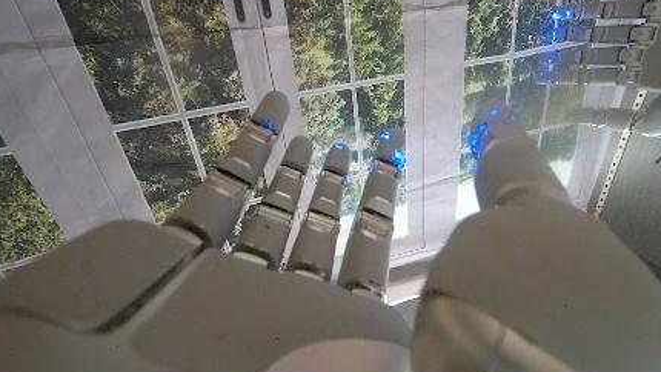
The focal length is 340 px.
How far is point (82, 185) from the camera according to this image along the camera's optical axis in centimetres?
67.0

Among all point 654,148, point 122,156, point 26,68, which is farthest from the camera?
point 654,148

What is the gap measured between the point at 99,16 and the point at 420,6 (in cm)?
55.5

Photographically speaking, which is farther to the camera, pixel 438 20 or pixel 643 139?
pixel 643 139

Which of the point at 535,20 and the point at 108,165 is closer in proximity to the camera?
the point at 108,165

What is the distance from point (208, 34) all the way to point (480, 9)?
549mm

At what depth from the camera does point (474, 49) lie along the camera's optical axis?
0.749 m

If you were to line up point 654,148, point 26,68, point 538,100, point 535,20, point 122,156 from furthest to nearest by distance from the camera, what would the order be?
point 654,148
point 538,100
point 535,20
point 122,156
point 26,68

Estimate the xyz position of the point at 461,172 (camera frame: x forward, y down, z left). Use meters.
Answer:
(0.872, -0.031, -0.346)

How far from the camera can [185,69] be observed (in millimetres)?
628

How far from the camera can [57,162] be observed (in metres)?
0.644

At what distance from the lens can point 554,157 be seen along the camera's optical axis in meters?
0.934

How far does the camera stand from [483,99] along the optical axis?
80.4cm

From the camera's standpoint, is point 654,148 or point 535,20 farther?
point 654,148

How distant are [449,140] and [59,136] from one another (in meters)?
0.777

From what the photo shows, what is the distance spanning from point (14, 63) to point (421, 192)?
0.795 m

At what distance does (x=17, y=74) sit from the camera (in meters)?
0.577

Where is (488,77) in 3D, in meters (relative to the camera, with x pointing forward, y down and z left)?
(0.784, -0.235, -0.373)

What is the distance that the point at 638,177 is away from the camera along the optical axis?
5.798ft

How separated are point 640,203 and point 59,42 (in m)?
2.506

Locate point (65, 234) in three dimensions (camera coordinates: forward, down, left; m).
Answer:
(0.698, 0.086, 0.498)

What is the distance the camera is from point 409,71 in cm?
73.0

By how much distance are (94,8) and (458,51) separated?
66.6 centimetres
